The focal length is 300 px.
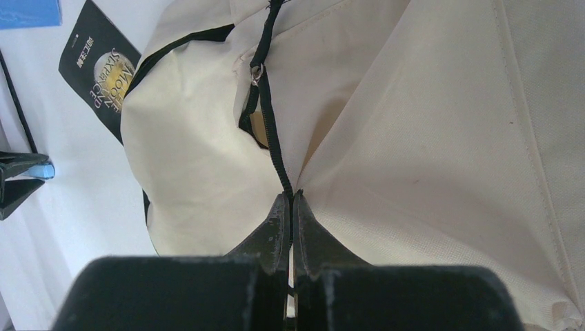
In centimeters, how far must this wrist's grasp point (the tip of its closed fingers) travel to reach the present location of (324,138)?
9.8

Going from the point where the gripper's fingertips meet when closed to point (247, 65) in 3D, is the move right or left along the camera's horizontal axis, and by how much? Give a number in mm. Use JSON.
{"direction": "left", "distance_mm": 38}

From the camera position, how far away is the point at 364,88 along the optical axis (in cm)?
23.4

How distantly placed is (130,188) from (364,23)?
352 millimetres

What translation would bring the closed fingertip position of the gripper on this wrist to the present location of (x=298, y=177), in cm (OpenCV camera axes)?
(0.4, -0.7, 9.7)

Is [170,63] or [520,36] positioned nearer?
[520,36]

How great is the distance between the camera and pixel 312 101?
0.782 ft

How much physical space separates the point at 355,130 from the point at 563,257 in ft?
0.587

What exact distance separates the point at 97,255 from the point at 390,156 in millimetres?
466

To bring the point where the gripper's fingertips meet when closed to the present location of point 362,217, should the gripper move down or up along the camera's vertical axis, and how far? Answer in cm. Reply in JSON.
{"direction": "down", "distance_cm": 2.9}

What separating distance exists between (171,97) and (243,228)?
14.4cm

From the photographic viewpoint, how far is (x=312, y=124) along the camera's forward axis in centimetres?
23.9

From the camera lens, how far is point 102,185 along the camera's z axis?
0.420 meters

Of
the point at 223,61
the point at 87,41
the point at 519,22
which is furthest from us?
the point at 87,41

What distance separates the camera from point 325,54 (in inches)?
9.35

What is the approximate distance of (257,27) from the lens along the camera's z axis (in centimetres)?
23.7

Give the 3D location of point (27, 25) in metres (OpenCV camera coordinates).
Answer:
(-0.376, -0.197, 0.415)

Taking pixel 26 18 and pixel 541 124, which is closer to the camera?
pixel 541 124

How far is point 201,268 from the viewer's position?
0.107 feet

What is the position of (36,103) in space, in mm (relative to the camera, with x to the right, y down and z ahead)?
(-388, -94, 442)

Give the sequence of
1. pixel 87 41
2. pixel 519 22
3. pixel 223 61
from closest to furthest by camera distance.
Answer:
pixel 519 22
pixel 223 61
pixel 87 41

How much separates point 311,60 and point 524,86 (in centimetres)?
15.6

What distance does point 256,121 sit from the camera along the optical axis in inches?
10.28

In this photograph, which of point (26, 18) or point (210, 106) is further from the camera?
point (26, 18)

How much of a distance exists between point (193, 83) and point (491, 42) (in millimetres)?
238

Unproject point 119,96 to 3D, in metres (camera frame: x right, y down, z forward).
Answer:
(-0.219, -0.086, 0.368)

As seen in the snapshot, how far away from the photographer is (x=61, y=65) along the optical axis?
402 mm
